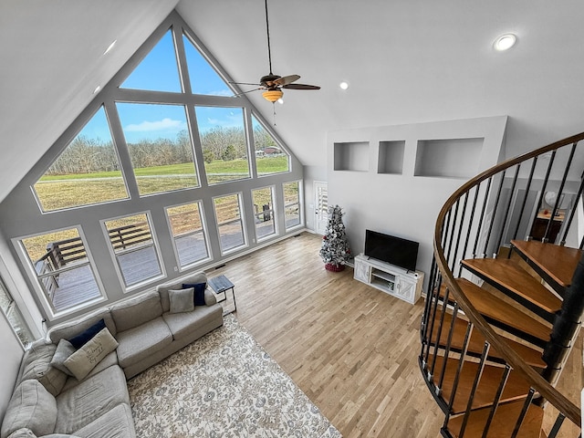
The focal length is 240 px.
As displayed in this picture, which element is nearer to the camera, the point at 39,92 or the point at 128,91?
the point at 39,92

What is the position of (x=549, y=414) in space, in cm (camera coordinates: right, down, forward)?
(312, 237, 289)

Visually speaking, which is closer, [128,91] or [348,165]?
[128,91]

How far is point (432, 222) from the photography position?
4.52 meters

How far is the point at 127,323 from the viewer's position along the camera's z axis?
3.82 metres

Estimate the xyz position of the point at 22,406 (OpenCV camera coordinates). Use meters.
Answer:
(-2.79, 1.94, 2.47)

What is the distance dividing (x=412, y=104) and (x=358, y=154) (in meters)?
1.99

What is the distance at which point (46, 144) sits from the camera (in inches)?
148

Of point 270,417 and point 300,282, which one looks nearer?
point 270,417

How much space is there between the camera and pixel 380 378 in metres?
3.37

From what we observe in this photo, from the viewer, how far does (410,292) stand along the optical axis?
479 centimetres

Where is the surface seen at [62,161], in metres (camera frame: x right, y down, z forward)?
(-4.18, -1.05, 4.34)

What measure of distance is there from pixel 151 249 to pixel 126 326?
2686 mm

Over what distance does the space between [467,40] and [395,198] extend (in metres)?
2.76

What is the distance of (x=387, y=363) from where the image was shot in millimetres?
3576

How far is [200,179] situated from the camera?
586cm

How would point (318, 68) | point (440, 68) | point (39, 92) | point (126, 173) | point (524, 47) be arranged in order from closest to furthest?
point (39, 92) → point (524, 47) → point (440, 68) → point (318, 68) → point (126, 173)

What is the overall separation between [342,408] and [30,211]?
228 inches

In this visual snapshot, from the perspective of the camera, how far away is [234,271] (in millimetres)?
6242

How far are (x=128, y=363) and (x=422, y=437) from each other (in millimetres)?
3886

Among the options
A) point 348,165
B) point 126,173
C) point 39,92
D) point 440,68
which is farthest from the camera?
point 348,165

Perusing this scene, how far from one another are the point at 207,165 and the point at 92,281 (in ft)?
11.7

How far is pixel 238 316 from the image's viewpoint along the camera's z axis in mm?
4656
